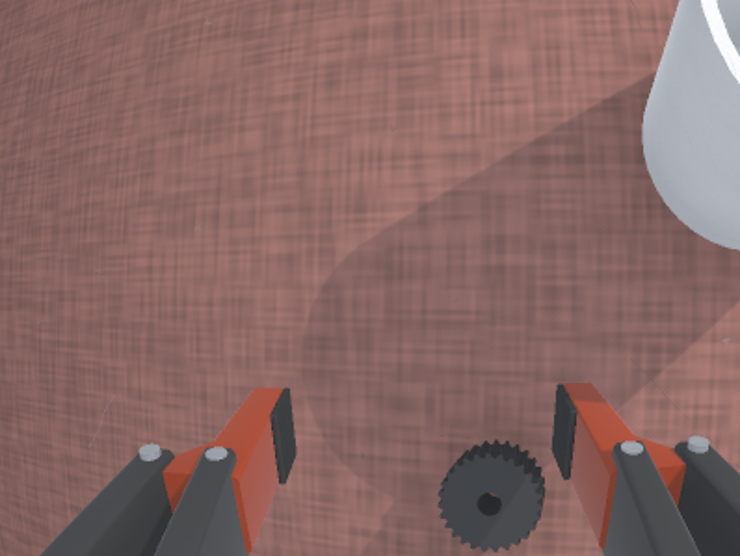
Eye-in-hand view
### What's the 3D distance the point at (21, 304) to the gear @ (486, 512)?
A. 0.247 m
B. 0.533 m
A.

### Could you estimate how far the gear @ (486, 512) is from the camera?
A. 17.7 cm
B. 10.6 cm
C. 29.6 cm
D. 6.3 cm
A.

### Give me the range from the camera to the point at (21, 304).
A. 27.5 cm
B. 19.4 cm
A.

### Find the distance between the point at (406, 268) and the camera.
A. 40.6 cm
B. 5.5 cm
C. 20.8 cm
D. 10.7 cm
C.

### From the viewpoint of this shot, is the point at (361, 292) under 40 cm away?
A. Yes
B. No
A.

